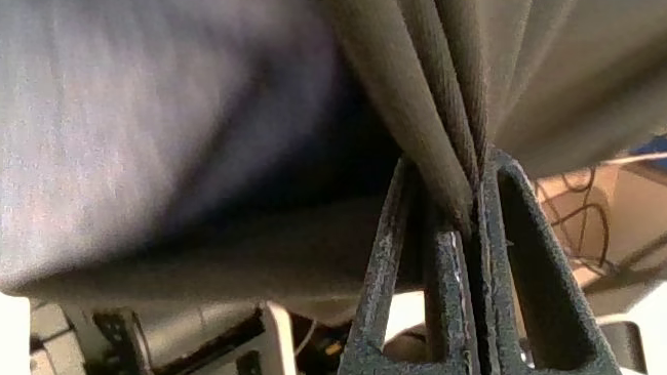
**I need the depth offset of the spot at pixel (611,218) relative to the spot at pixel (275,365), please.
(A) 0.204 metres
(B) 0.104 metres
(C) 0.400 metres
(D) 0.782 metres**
D

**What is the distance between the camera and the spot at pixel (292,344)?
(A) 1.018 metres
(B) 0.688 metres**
B

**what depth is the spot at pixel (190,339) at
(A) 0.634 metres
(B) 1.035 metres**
A

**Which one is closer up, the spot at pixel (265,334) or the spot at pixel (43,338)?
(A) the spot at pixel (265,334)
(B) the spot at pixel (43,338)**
B

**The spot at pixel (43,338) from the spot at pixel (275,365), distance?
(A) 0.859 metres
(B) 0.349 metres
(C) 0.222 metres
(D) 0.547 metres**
C

